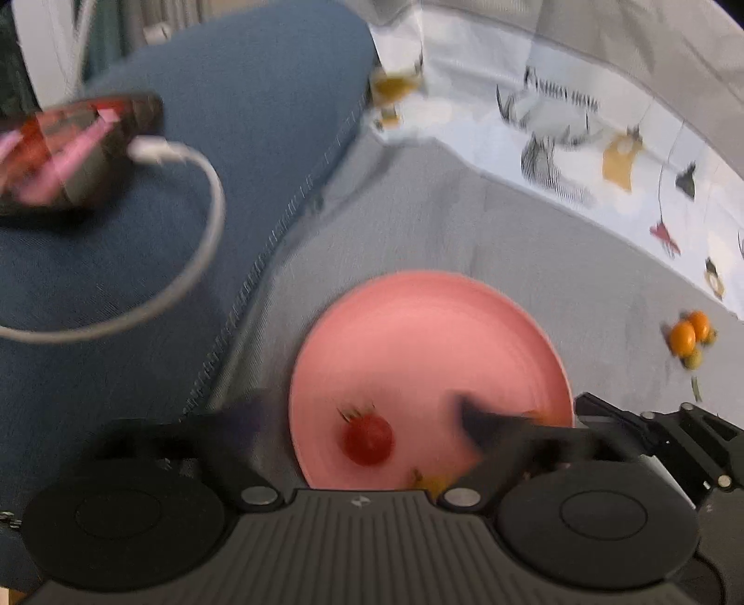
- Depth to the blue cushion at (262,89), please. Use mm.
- 186 mm.
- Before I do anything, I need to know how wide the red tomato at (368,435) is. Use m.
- 0.030 m.
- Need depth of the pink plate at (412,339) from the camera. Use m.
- 0.243 m.
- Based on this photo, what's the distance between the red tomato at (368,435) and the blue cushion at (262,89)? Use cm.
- 22.8 cm.
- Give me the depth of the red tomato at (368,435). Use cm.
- 19.0 cm.
